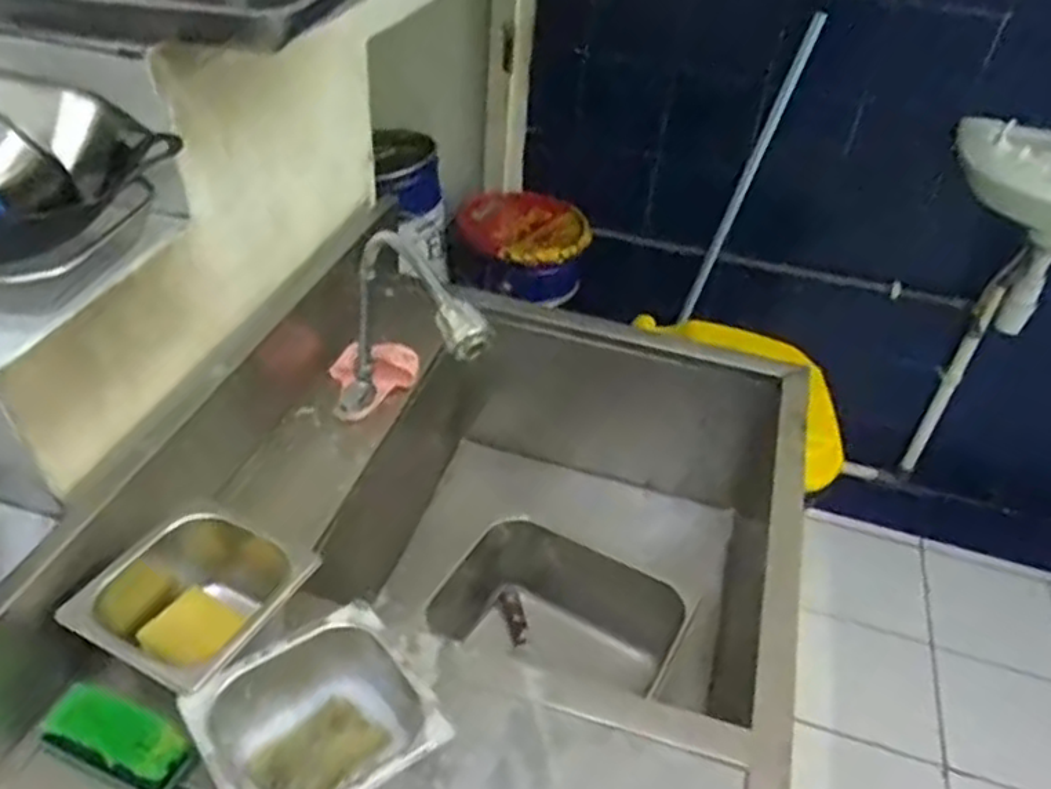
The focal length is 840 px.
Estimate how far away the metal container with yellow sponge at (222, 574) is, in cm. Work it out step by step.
Edge pixels: (55, 620), (319, 558)
Physical span ~ 26.2 cm
Apparent span = sqrt((319 - 55)**2 + (620 - 558)**2) = 271 px
Depth = focal length * physical span / apparent span = 840 * 26.2 / 271 = 81.2 cm
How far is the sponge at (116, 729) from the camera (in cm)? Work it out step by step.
Edge pixels: (53, 704), (183, 770)
Physical span ~ 12.8 cm
Apparent span = sqrt((183 - 53)**2 + (770 - 704)**2) = 146 px
Depth = focal length * physical span / apparent span = 840 * 12.8 / 146 = 73.6 cm
